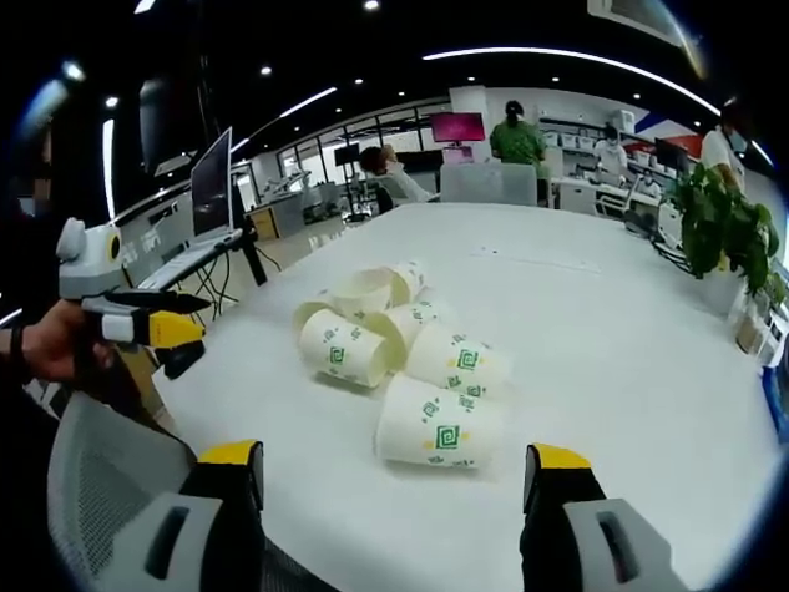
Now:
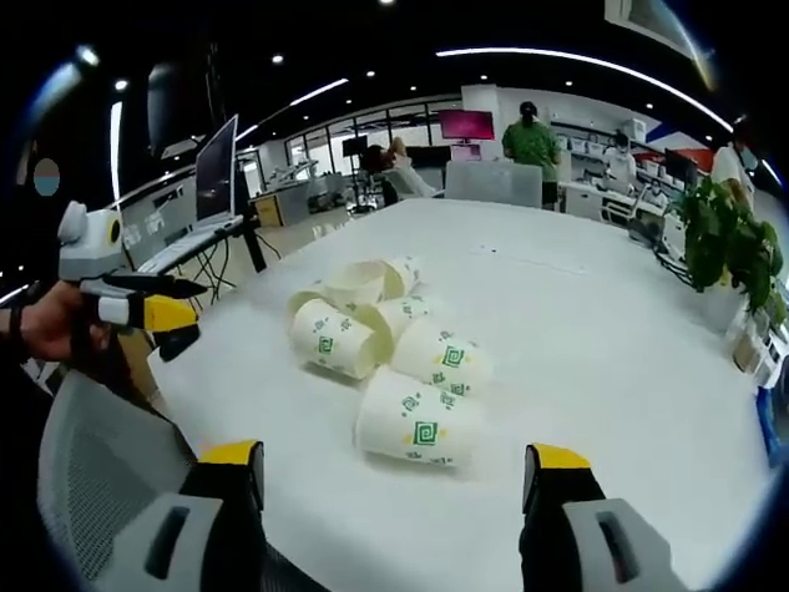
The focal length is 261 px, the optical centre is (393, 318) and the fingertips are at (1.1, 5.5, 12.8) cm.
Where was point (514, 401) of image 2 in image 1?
[527, 400]
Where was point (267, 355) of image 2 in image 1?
[275, 368]
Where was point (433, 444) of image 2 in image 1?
[455, 447]
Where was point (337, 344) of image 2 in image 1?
[348, 354]
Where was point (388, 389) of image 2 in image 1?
[406, 396]
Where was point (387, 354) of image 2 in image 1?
[400, 361]
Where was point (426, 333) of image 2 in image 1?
[438, 337]
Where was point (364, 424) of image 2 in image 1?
[384, 433]
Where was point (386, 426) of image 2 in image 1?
[406, 433]
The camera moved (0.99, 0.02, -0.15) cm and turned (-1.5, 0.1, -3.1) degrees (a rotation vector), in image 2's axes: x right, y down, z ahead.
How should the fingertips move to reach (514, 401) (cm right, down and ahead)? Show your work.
Same point in image 1: (527, 400)
Lens distortion: too large to triangulate
Depth ≈ 22.5 cm
Right of the camera ≈ 11.7 cm
Down from the camera ≈ 8.1 cm
From the fingertips = (right, down, depth) - fingertips = (11.7, 8.1, 22.5) - (1.1, 5.5, 12.8) = (10.6, 2.6, 9.7) cm
If I closed now, would that point be between the fingertips? no
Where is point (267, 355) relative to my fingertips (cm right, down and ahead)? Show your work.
Same point in image 1: (275, 368)
Lens distortion: small
With the camera's turn undone = (275, 368) rotated by (1.5, -0.1, 3.1) degrees = (273, 355)
Shift in x = 273 - 267 = 6 px, too small to triangulate
Depth ≈ 32.0 cm
Right of the camera ≈ -16.9 cm
Down from the camera ≈ 5.0 cm
From the fingertips = (right, down, depth) - fingertips = (-16.9, 5.0, 32.0) - (1.1, 5.5, 12.8) = (-18.0, -0.5, 19.2) cm
If I closed now, would that point be between the fingertips? no
